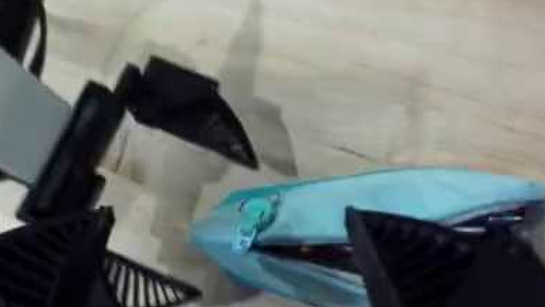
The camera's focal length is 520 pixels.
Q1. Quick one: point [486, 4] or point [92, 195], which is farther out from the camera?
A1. point [486, 4]

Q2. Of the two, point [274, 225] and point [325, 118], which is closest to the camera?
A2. point [274, 225]

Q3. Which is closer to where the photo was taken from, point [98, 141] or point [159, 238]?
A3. point [98, 141]

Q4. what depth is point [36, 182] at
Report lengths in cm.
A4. 30.7

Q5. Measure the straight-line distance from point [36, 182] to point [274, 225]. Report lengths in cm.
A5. 15.0

